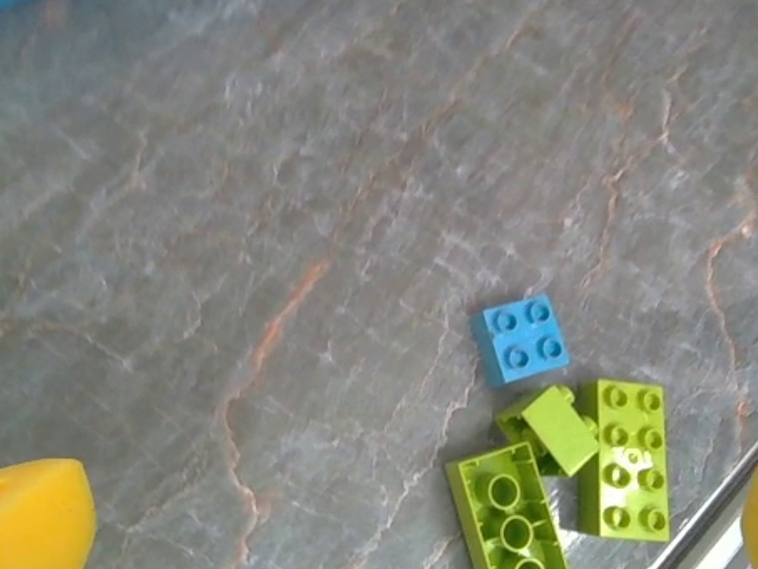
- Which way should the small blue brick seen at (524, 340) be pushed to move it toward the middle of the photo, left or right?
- left
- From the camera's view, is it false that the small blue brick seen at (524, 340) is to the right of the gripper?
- no
